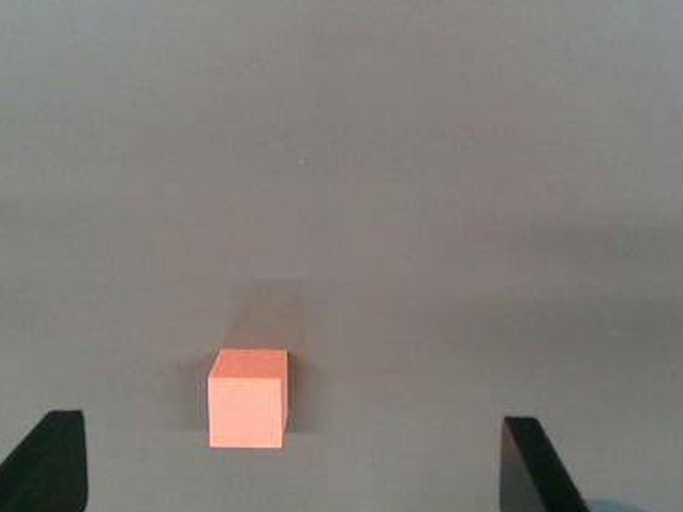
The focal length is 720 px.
Looking at the orange block, how wide is it? Roughly is fine. Answer in a sentence.

That'd be about 64 mm.

Tell me how far into the scene the orange block sits, measured from the camera. Roughly is fine. Tell me briefly.

588 mm.

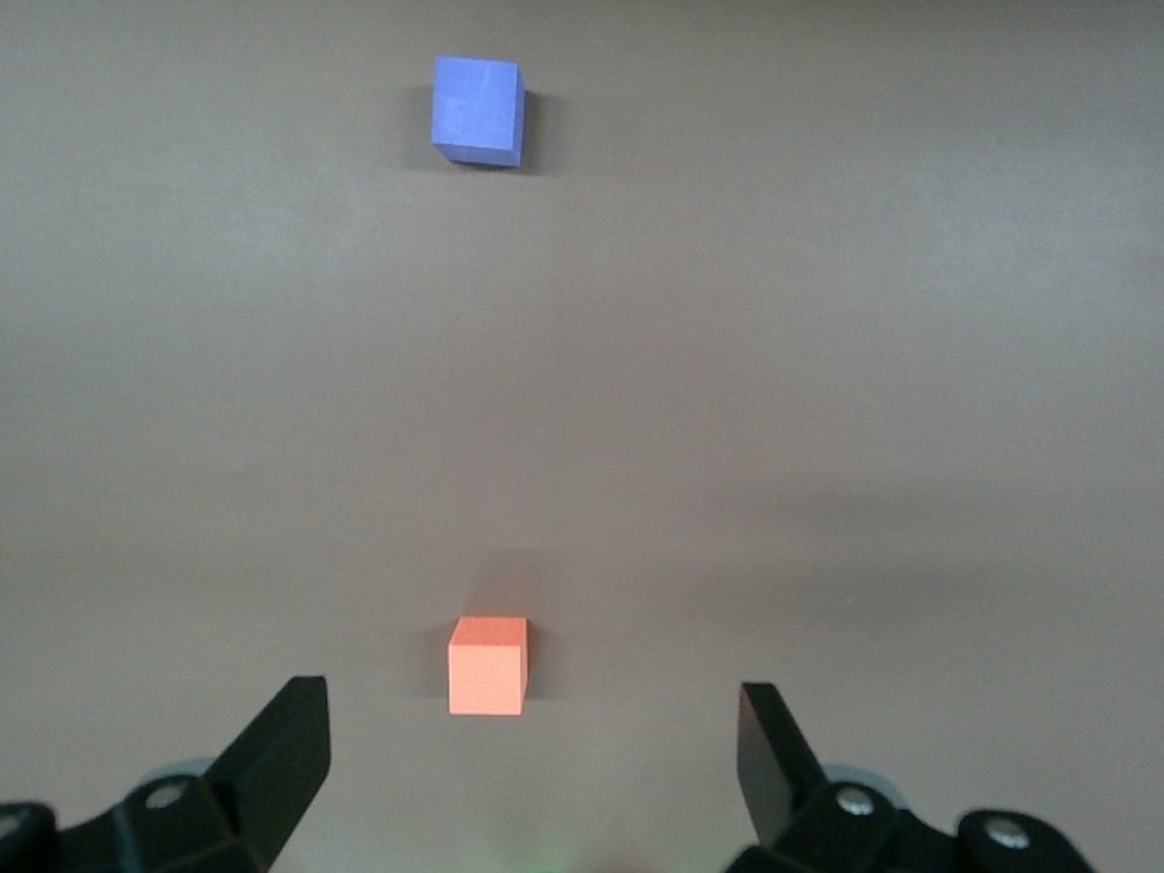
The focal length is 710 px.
Tell me how far into the scene the blue block located at (479, 95) sits, measured from the camera. Roughly is fine. Tell me briefly.

497 mm.

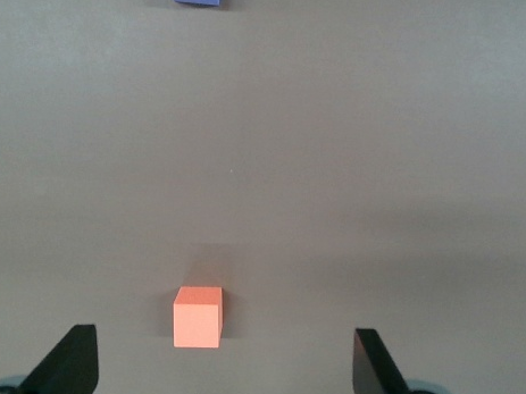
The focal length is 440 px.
Tell me how far into the scene the orange block sits, measured from the camera. Roughly is fine. Tell me briefly.

587 mm.

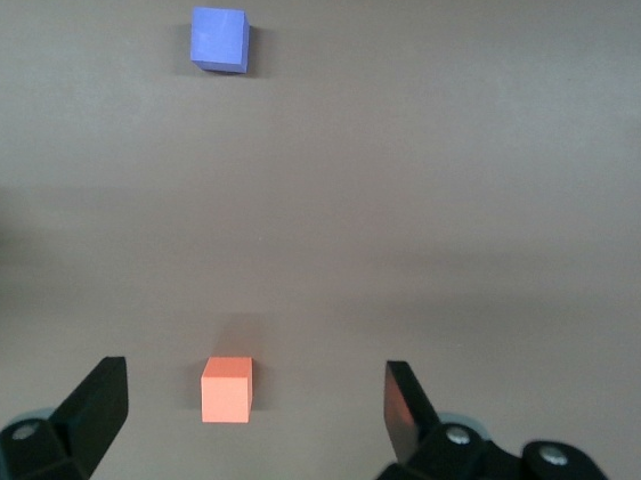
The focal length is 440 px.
Tell me how far into the scene the blue block located at (219, 40) sits, measured from the camera. Roughly is fine. Tell me briefly.

498 mm.

